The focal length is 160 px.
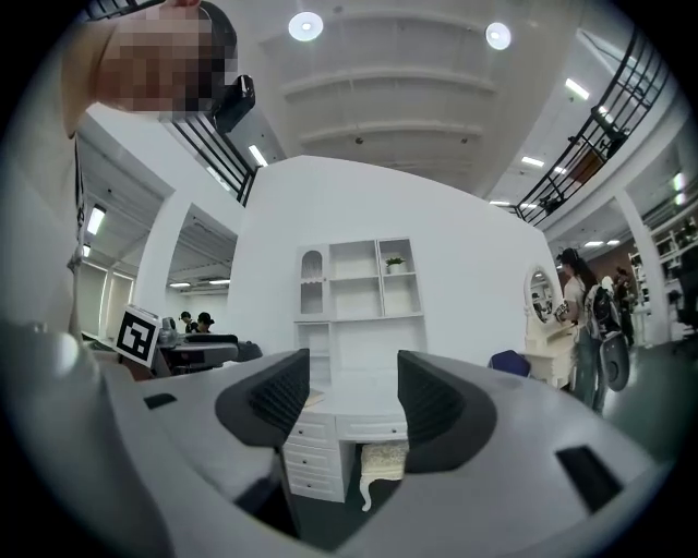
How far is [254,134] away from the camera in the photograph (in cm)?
316.2

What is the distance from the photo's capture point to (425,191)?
5.590 ft

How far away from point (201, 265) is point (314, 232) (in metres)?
3.43

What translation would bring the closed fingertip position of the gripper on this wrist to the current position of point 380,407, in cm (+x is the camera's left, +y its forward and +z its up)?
(-15.8, 64.6, -68.7)

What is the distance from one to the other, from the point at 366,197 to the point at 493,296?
167.8cm

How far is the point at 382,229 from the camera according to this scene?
1622 millimetres

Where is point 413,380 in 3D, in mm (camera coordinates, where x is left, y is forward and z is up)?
(-32, 73, -56)

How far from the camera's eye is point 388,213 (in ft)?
5.47

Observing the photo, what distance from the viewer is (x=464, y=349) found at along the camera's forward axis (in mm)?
1220

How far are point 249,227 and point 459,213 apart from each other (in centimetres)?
255.3

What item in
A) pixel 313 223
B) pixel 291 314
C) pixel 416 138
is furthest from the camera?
pixel 416 138

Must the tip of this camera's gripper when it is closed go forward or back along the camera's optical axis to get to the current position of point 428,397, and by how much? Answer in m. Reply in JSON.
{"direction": "back", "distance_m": 0.046}

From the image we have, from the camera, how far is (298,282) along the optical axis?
51.84 inches

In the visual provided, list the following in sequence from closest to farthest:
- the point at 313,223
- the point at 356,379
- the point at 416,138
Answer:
1. the point at 356,379
2. the point at 313,223
3. the point at 416,138

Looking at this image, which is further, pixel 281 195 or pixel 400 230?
pixel 281 195

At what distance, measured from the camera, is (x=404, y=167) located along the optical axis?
4558mm

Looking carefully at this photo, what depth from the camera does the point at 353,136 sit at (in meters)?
3.72

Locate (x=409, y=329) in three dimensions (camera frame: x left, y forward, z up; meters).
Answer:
(-0.491, 1.337, -0.491)

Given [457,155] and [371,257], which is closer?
[371,257]

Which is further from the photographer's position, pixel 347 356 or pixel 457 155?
pixel 457 155

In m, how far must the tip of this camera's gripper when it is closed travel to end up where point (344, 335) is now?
1.39

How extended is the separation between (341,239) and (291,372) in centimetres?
162.1

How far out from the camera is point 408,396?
0.08 metres

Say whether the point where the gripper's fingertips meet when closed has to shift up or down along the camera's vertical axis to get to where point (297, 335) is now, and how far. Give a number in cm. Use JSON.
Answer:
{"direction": "down", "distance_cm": 43.7}

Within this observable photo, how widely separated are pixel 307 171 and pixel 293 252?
1232 millimetres

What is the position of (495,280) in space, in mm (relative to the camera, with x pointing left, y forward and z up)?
(-1423, 1334, -78)

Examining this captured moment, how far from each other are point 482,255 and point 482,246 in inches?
3.95
